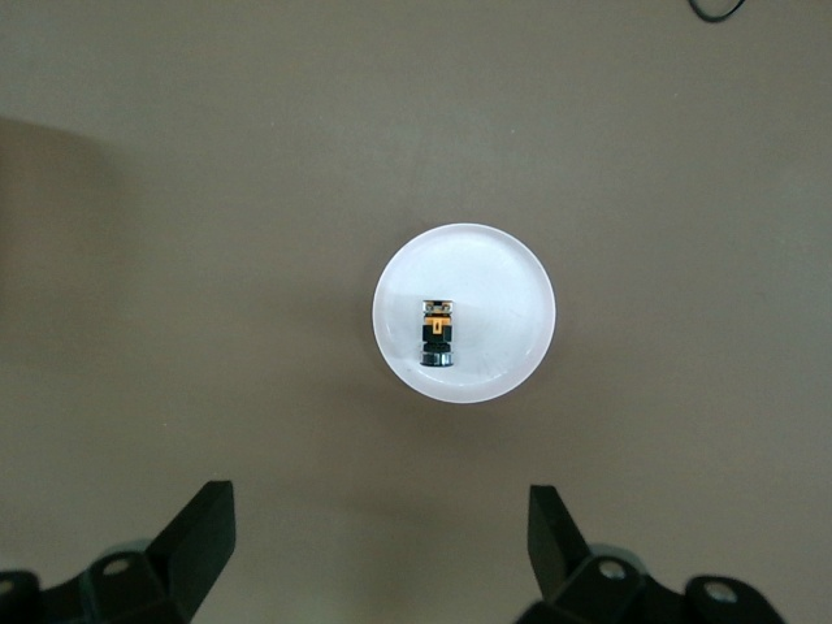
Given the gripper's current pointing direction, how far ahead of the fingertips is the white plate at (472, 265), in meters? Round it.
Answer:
0.36 m
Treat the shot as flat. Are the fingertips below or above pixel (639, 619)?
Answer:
Above
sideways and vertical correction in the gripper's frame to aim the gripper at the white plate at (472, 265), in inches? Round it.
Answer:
Right: 3 in, up: 3 in
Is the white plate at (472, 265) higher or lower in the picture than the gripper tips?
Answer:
Higher
